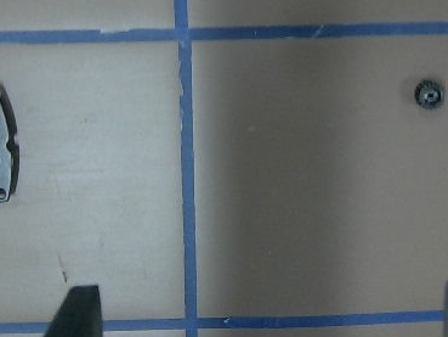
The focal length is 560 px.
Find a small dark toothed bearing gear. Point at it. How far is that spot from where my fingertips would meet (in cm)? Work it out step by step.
Where the fingertips would meet: at (269, 294), depth ~ 16.0 cm
Small dark toothed bearing gear: at (429, 93), depth ~ 43.9 cm
Ahead = object depth - fingertip depth = 43.9 - 16.0 = 27.9 cm
Right of the fingertips ~ 14.6 cm
Down from the fingertips ~ -5.7 cm
Straight-line distance = sqrt(ahead**2 + right**2 + down**2) = sqrt(27.9**2 + 14.6**2 + (-5.7)**2) = 32.0 cm
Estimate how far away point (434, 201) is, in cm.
45.9
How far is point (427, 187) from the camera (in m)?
0.457
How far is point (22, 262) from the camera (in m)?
0.461
